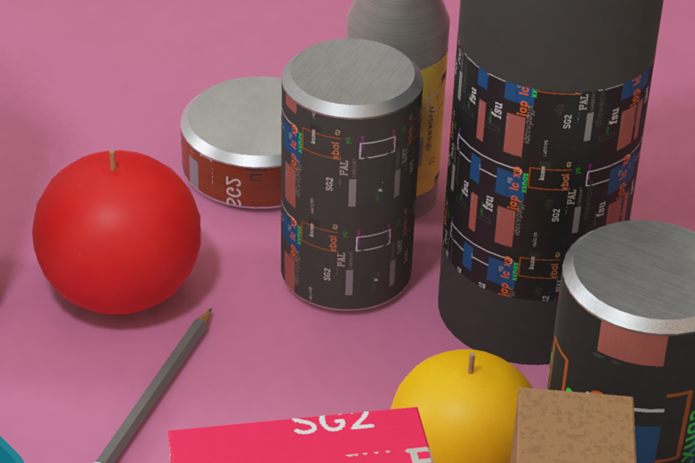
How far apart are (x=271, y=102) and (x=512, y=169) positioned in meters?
0.215

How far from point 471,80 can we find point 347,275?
0.428 ft

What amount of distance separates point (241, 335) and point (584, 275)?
0.661ft

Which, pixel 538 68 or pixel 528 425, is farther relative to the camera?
pixel 538 68

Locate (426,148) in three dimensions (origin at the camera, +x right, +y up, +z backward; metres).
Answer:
(0.040, 0.043, -0.906)

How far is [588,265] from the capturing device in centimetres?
72.6

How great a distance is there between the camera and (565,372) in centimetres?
74.0

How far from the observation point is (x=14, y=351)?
33.03 inches

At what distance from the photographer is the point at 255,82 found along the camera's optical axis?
969 mm

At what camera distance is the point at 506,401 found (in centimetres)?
73.8

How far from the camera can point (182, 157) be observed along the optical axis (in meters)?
0.947

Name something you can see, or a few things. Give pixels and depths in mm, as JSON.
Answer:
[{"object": "can", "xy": [235, 142], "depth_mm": 922}]

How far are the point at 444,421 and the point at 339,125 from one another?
0.150m

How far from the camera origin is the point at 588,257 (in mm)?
730

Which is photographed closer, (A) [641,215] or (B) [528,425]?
(B) [528,425]

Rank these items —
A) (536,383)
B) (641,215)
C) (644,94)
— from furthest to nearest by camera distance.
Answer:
(641,215) → (536,383) → (644,94)

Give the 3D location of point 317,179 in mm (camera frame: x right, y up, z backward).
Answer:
(-14, 24, -820)

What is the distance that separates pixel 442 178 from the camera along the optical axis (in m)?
0.961
